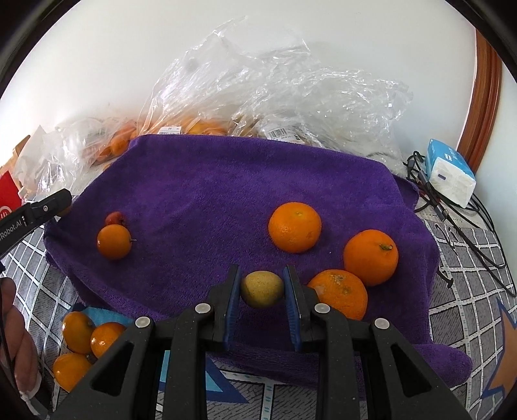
Which edge of the image, left or right, should be trimmed inward to remove the orange @ 295,223 while keeping the small red fruit @ 115,217?
Right.
To give the small red fruit @ 115,217 more sideways clearance from the orange @ 295,223, which way should the small red fruit @ 115,217 be slid in the image, left or right?
Left.
